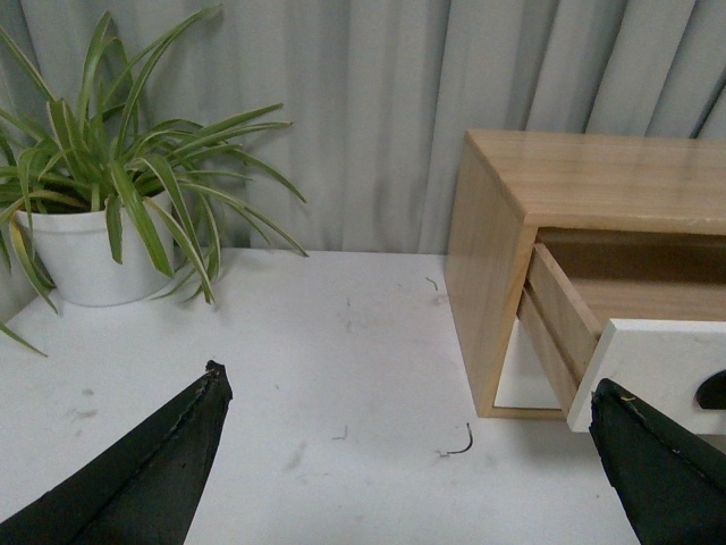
### Current distance from fingertips to the drawer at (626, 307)? Use inches. Digits only.
13.6

